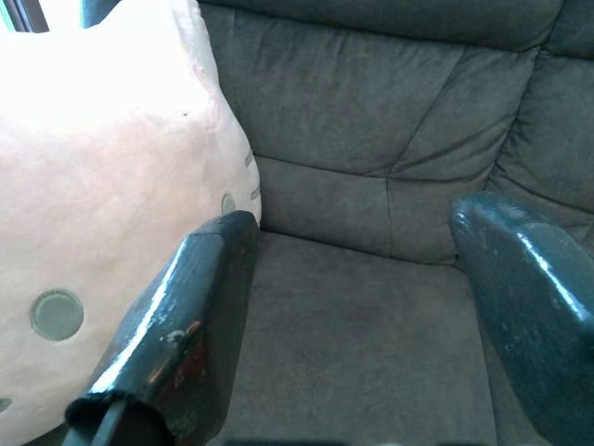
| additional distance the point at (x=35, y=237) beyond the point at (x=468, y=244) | 6 inches |
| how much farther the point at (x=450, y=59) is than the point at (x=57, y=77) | 8 inches |
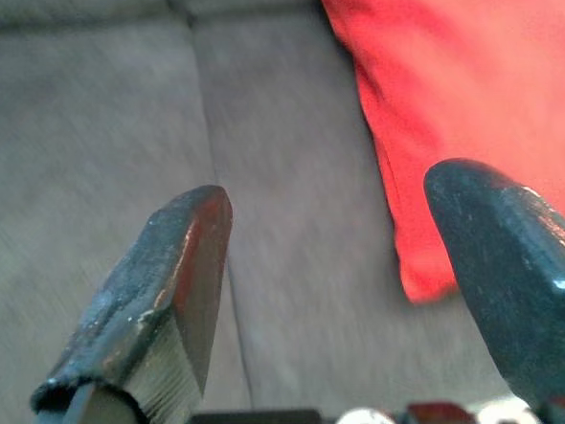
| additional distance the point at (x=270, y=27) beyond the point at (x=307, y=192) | 5 inches |
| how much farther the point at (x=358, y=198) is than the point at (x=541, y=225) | 11 inches |
